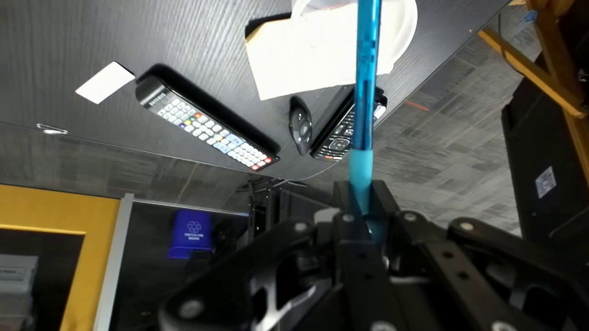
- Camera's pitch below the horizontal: 34°
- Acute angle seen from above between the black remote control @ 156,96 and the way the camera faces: 33°
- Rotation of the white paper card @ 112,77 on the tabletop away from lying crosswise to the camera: 32°
